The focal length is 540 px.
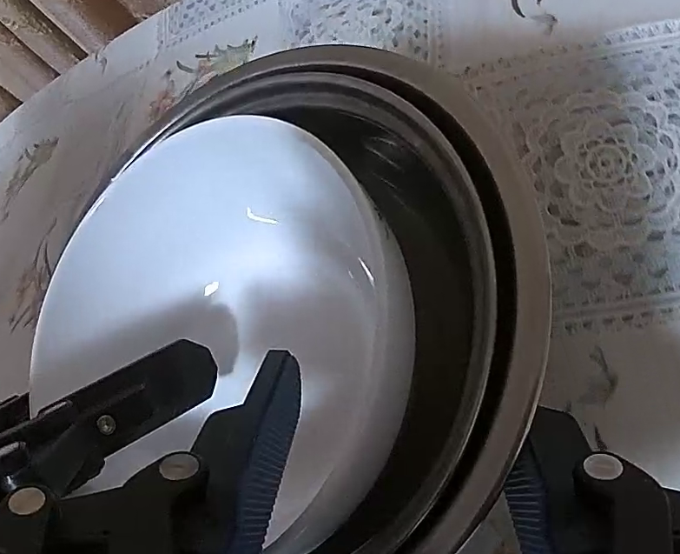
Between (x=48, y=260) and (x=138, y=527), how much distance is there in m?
0.278

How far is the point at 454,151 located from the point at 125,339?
11.7cm

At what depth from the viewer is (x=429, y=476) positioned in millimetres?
90

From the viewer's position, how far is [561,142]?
155 mm

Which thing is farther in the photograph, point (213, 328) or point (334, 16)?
point (334, 16)

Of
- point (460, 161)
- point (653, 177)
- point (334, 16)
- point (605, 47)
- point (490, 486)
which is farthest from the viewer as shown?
point (334, 16)

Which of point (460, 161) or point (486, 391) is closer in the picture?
point (486, 391)

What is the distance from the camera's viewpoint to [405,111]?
0.122m

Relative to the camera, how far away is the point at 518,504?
0.282 feet

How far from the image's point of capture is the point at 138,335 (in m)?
0.164

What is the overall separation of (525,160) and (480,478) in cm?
11.0

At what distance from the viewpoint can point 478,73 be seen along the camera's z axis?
183 millimetres

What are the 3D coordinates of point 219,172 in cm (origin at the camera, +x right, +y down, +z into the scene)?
(-3.4, -2.9, 14.6)

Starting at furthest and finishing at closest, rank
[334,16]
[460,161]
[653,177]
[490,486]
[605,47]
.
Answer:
[334,16], [605,47], [653,177], [460,161], [490,486]

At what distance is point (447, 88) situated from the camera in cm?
11.9

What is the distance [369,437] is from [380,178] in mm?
65

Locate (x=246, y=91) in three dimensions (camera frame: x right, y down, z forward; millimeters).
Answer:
(-30, -57, 158)

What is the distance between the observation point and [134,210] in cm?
15.5

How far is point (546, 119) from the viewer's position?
160 mm

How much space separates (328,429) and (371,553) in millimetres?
57

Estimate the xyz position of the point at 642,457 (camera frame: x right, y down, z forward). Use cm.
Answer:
(7.2, 4.6, 11.0)

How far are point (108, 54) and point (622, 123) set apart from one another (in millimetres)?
359

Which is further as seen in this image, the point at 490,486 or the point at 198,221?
the point at 198,221
